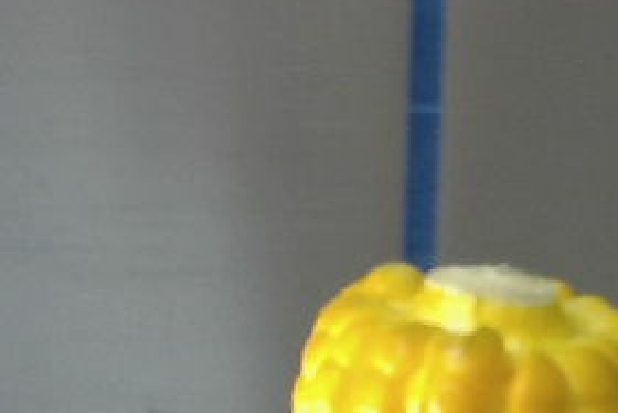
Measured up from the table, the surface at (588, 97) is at 0 cm.
